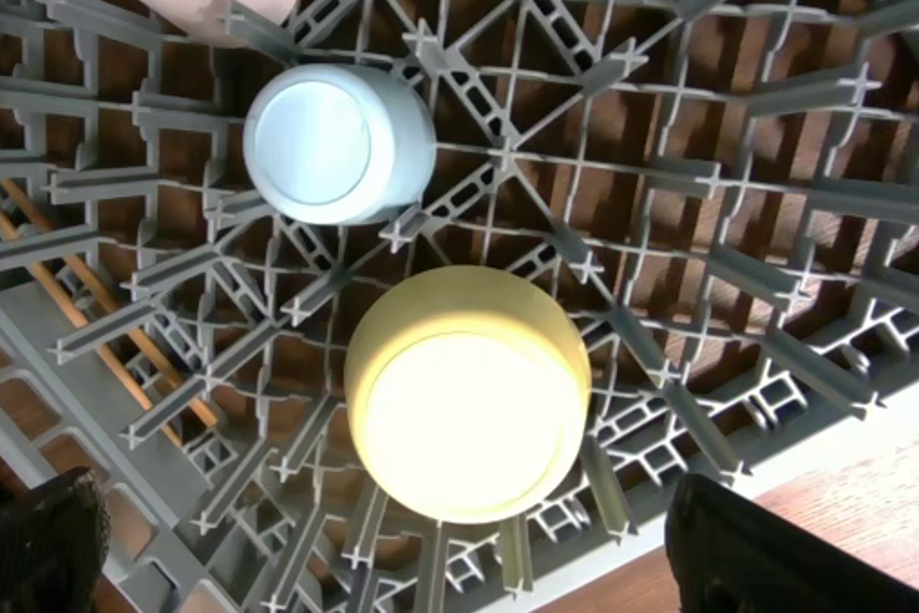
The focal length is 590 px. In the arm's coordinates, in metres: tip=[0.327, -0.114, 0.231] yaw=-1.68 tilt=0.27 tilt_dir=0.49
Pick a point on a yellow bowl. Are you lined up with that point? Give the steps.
Yellow bowl: at (467, 366)
Going straight down, the gripper lands at: (443, 288)
Gap right in the picture: about 0.012 m
Gap up in the picture: about -0.028 m
Picture right, in the arm's axes = (cos(yaw), sin(yaw)) = (cos(-1.68), sin(-1.68)) = (-0.109, -0.994)
Picture up, in the arm's axes = (-sin(yaw), cos(yaw)) = (0.994, -0.109)
Move = gap right * picture right + gap up * picture up = 0.012 * (-0.109, -0.994) + (-0.028) * (0.994, -0.109) = (-0.029, -0.009) m
Target = tip + move = (0.327, -0.114) + (-0.029, -0.009) = (0.298, -0.123) m
Distance to move = sqrt((-0.029)^2 + (-0.009)^2) = 0.030 m
Lined up (within 0.02 m)? 0.030 >= 0.02, so no
